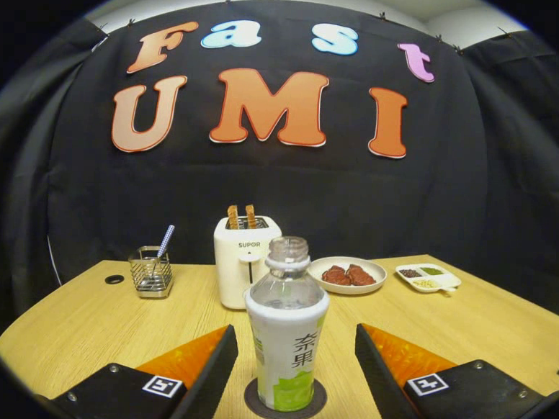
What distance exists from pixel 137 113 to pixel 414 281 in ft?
3.15

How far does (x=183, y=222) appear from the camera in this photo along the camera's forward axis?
659 millimetres

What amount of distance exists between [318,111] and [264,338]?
0.70 meters

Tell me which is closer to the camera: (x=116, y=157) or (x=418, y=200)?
(x=116, y=157)

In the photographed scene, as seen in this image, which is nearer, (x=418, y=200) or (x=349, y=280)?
(x=349, y=280)

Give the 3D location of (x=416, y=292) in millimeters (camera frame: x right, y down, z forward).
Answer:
(293, 199, 415)

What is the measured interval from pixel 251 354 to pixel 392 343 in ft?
0.71

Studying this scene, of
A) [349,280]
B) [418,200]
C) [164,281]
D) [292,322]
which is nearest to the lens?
[292,322]

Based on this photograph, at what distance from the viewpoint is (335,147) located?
2.232 feet

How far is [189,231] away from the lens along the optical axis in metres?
0.66

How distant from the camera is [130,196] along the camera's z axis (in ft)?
2.10

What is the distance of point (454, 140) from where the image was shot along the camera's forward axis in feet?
2.50

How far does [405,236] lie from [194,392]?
2.789 ft

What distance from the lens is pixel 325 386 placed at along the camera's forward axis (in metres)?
0.19

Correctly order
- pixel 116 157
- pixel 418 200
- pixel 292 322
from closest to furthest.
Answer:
pixel 292 322
pixel 116 157
pixel 418 200

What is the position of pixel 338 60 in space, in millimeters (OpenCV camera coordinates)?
(192, -618, 661)

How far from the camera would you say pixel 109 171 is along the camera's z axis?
0.62 meters

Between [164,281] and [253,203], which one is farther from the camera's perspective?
[253,203]

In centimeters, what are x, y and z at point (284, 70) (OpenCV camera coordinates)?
(0.4, -51.7, 63.9)

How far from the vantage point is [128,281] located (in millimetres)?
447

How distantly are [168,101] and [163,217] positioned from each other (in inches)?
16.56

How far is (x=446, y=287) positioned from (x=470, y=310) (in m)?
0.10

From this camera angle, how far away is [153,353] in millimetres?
236
